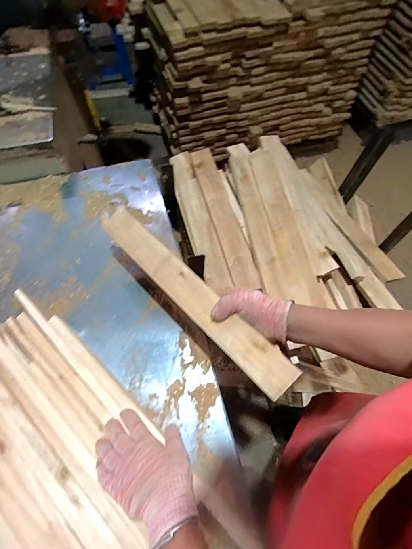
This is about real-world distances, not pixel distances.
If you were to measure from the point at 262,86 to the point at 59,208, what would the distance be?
1.295 m

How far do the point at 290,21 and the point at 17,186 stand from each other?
1.390m

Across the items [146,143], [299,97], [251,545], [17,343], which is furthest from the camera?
[146,143]

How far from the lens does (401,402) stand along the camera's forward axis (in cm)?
25.4

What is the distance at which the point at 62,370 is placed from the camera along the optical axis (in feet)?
1.715

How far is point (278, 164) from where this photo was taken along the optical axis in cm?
86.0

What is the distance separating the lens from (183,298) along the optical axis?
528 mm

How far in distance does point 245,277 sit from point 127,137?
1860mm

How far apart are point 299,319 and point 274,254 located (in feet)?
0.911

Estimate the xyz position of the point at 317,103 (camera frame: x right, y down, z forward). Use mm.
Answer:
(662, -1015, 1722)

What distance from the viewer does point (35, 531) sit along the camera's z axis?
1.372ft

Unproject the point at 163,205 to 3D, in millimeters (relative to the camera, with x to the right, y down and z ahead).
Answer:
(-122, -198, 826)

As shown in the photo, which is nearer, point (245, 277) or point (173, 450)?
point (173, 450)

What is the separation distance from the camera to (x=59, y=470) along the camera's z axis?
451 mm

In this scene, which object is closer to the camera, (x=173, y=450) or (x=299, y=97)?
(x=173, y=450)

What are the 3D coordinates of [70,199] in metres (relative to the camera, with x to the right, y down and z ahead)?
(-0.379, -0.210, 0.807)

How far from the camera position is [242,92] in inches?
58.87

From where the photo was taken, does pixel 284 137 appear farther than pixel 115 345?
Yes

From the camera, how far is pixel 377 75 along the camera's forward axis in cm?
174.2

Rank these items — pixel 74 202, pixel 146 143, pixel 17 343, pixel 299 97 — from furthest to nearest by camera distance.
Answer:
1. pixel 146 143
2. pixel 299 97
3. pixel 74 202
4. pixel 17 343

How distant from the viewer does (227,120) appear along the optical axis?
156.3 cm

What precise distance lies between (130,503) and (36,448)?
188 mm

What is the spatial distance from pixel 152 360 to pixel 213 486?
9.56 inches
